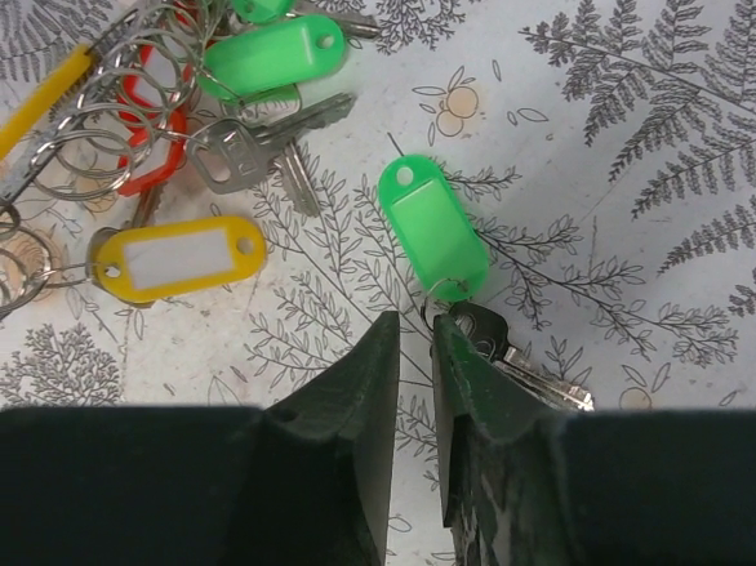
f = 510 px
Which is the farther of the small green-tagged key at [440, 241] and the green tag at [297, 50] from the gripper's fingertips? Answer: The green tag.
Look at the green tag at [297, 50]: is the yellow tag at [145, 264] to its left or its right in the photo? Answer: Left.
